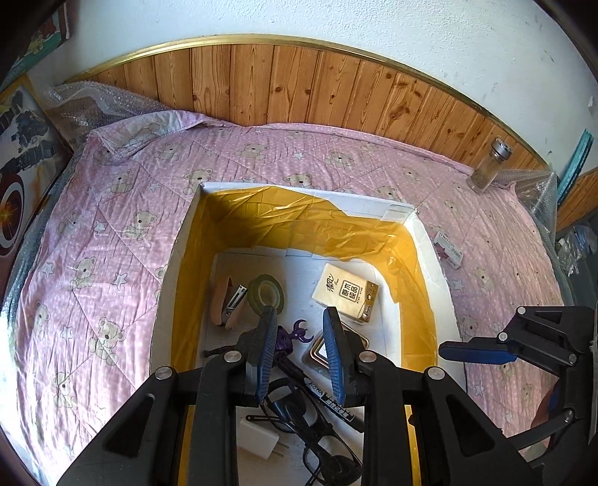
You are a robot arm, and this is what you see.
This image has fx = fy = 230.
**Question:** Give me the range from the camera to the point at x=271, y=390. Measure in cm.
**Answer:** 19.8

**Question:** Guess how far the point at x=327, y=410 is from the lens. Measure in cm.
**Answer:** 20.7

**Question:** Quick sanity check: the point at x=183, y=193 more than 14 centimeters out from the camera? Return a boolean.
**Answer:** true

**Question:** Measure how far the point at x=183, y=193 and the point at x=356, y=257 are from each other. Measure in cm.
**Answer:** 29.3

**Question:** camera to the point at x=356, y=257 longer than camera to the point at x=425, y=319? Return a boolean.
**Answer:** true

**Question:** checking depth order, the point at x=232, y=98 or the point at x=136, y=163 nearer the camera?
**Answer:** point at x=136, y=163

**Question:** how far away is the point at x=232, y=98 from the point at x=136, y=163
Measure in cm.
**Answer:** 25.6

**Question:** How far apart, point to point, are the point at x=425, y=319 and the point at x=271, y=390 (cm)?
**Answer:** 16.8

